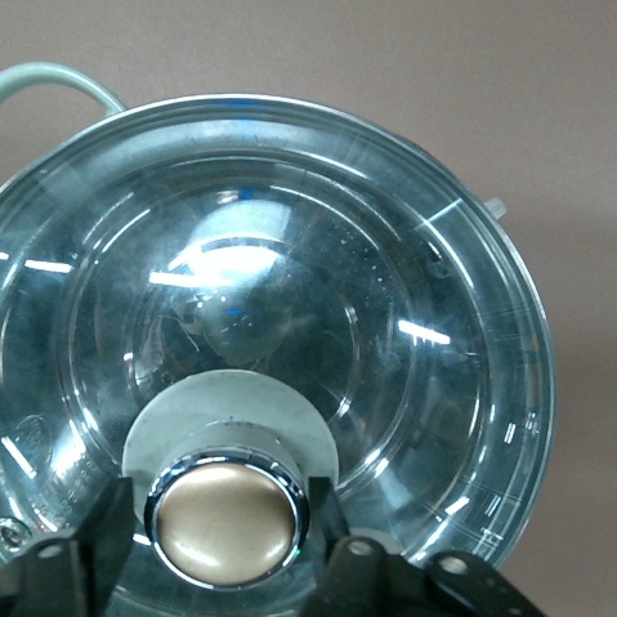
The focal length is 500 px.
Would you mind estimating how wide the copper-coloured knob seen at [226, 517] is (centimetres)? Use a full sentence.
The width of the copper-coloured knob seen at [226, 517] is 3.9cm.
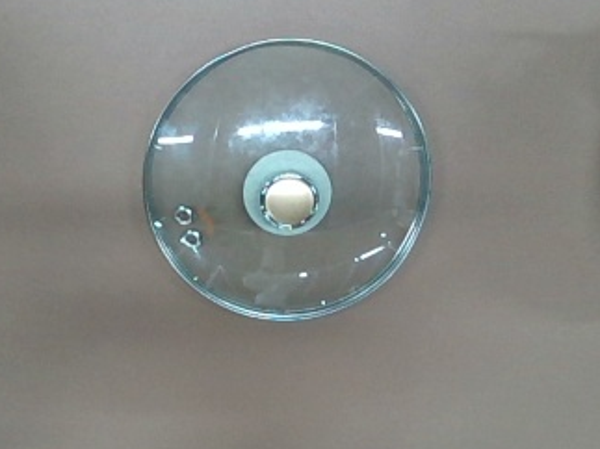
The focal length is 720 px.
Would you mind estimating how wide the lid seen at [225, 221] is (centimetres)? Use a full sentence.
The width of the lid seen at [225, 221] is 23.7cm.
